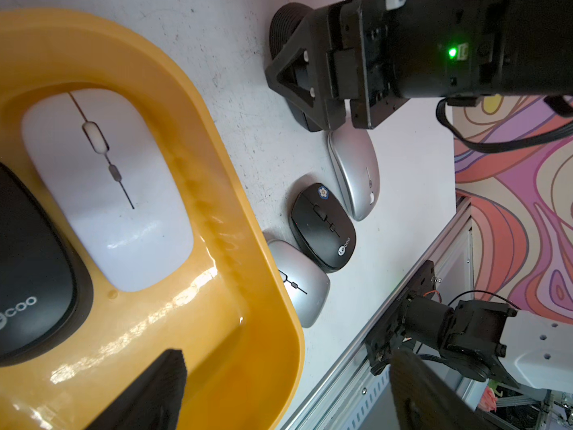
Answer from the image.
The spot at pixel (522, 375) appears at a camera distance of 12 inches.
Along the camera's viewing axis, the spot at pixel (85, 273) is 6 inches out.
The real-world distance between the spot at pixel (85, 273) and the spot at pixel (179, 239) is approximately 2 inches.
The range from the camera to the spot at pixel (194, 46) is 7 inches.
